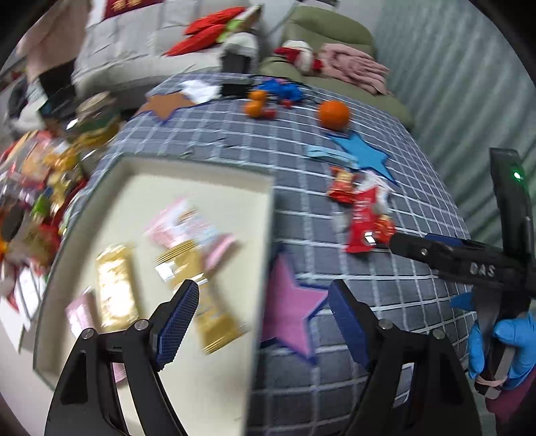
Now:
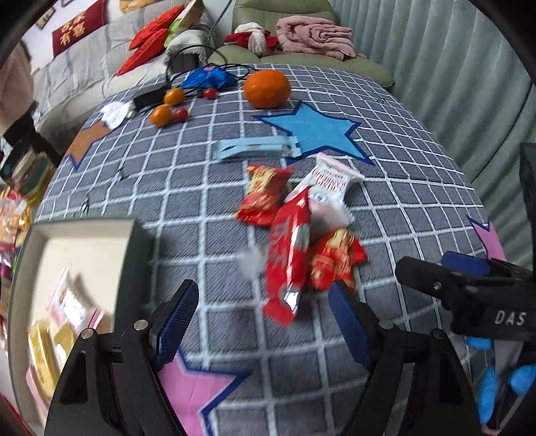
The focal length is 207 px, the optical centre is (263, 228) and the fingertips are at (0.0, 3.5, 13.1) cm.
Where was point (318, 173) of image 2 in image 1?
[371, 181]
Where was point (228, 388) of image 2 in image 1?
[324, 299]
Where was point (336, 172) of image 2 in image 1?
[380, 183]
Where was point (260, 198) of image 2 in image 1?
[346, 187]
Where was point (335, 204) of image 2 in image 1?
[382, 200]
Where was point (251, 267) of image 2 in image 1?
[337, 226]
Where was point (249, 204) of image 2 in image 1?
[339, 188]
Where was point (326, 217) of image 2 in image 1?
[377, 207]
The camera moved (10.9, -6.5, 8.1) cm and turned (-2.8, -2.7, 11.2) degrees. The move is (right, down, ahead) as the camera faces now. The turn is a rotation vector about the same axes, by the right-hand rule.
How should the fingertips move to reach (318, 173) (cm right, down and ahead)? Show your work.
In image 1: (371, 181)
Lens distortion: too large to triangulate
Estimated depth ~ 18.8 cm
Right of the camera ~ 5.3 cm
Down from the camera ~ -5.3 cm
Offset = (right, down, depth) - fingertips = (5.3, -5.3, 18.8) - (0.0, 3.5, 13.1) = (5.3, -8.8, 5.7) cm
Between the fingers? no
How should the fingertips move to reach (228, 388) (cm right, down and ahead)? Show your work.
In image 1: (324, 299)
Lens distortion: too large to triangulate
Estimated depth ~ 11.2 cm
Right of the camera ~ -2.5 cm
Down from the camera ~ 11.3 cm
Offset = (right, down, depth) - fingertips = (-2.5, 11.3, 11.2) - (0.0, 3.5, 13.1) = (-2.5, 7.8, -1.9) cm
Between the fingers? no
